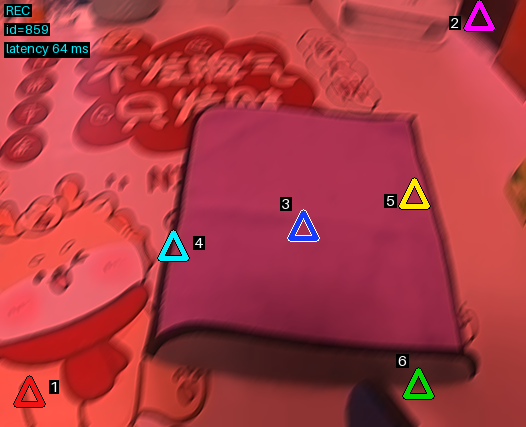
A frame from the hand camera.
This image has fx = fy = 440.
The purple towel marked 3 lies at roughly 17.6 inches from the camera.
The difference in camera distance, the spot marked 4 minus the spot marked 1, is 4.3 inches.
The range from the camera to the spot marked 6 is 14.1 inches.
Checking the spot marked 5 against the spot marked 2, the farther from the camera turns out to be the spot marked 2.
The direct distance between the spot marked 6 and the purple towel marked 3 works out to 7.5 inches.
